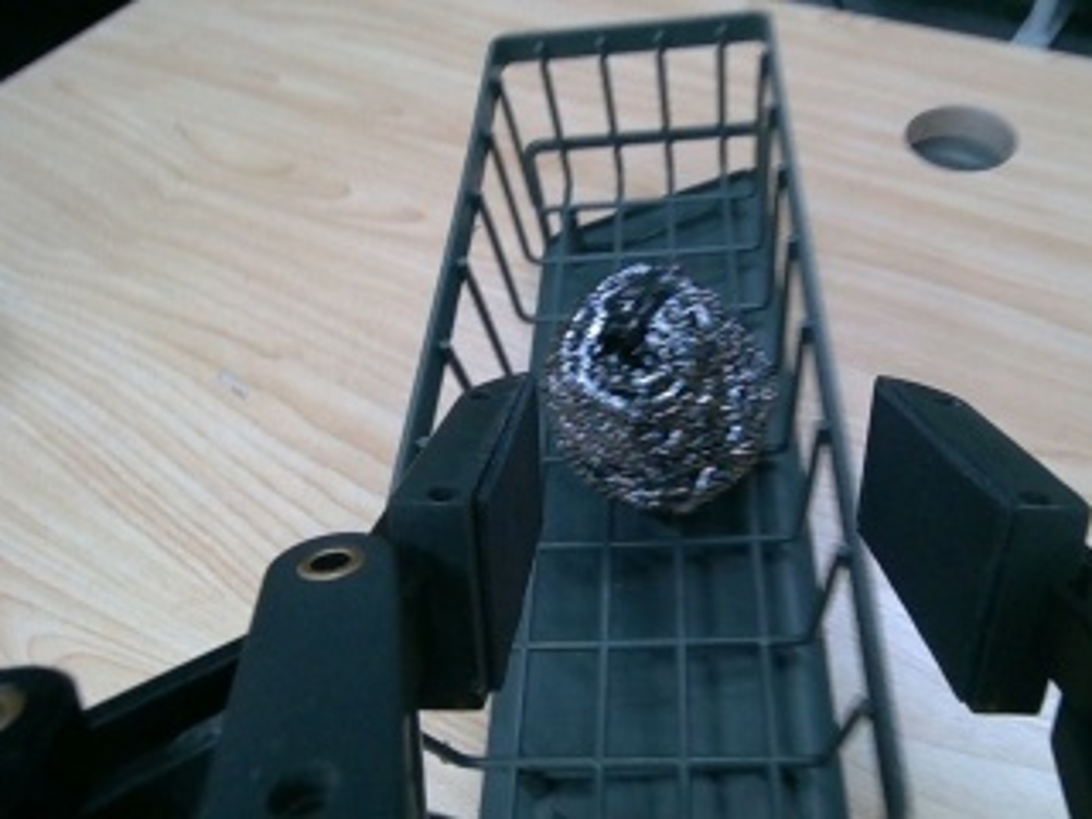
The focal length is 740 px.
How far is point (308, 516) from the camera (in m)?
0.26
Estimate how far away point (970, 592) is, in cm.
7.6
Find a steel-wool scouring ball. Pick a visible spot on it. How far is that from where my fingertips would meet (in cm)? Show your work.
Where the fingertips would meet: at (702, 452), depth ~ 11.2 cm
Steel-wool scouring ball: at (656, 366), depth ~ 16.2 cm
Ahead = object depth - fingertip depth = 16.2 - 11.2 = 5.0 cm
Right of the fingertips ~ -0.6 cm
Down from the fingertips ~ -1.6 cm
Total distance = sqrt(ahead**2 + right**2 + down**2) = sqrt(5.0**2 + (-0.6)**2 + (-1.6)**2) = 5.3 cm
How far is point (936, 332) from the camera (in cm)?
28.2
